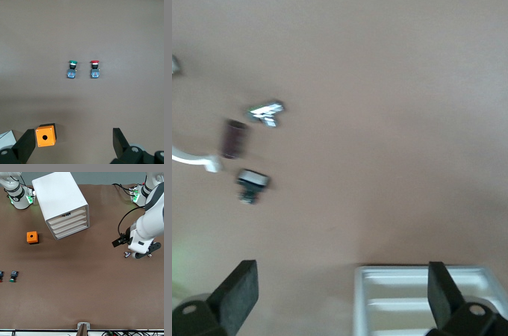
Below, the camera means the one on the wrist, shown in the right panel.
Is the dark brown block at pixel (233, 138)'s width under 0.8 inches?
1. No 2. Yes
Answer: 1.
What is the maximum extent of the dark brown block at pixel (233, 138)?
1. 3.9 inches 2. 2.6 inches
Answer: 2.
distance from camera to the small black switch at pixel (252, 185)?
1. 41.4 inches 2. 20.1 inches 3. 59.4 inches 4. 28.9 inches
Answer: 2.
Please tell me the depth of the dark brown block at pixel (233, 138) as seen from the camera.
1. 11.8 inches 2. 31.3 inches 3. 7.2 inches 4. 19.2 inches
Answer: 4.
